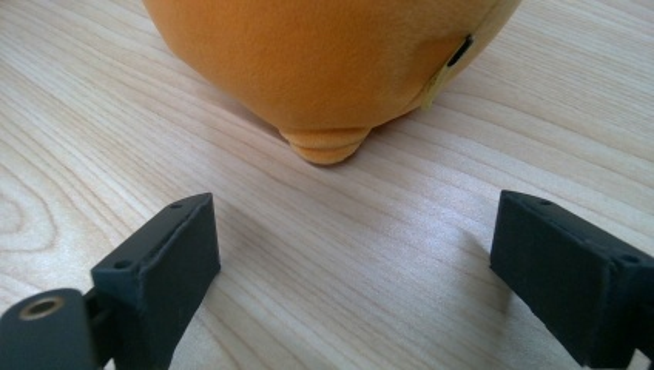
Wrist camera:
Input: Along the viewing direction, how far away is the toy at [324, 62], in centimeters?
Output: approximately 7.4 centimeters
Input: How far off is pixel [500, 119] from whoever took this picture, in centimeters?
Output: approximately 13.0 centimeters
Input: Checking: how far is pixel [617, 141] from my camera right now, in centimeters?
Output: approximately 12.5 centimeters
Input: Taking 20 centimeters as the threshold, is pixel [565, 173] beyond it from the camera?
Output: no
